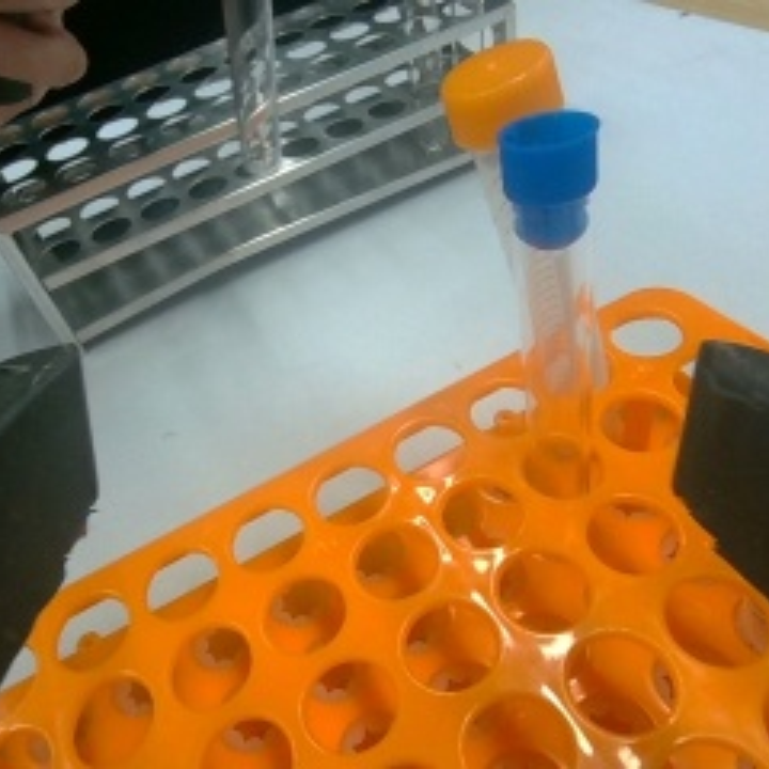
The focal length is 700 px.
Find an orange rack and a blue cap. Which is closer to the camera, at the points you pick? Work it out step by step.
Orange rack: at (434, 613), depth ≈ 14.4 cm
Blue cap: at (546, 142), depth ≈ 11.6 cm
Comparison: 11.6 < 14.4
Answer: blue cap
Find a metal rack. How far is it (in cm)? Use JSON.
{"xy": [126, 203], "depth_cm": 31.5}
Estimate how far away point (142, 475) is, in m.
0.256
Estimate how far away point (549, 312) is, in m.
0.155
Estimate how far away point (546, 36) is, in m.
0.446
